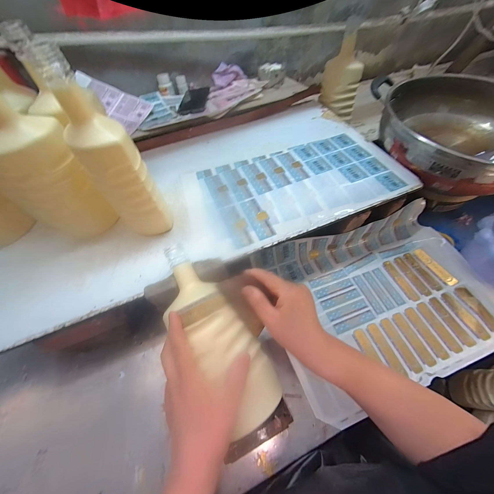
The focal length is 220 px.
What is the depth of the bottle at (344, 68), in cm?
57.8
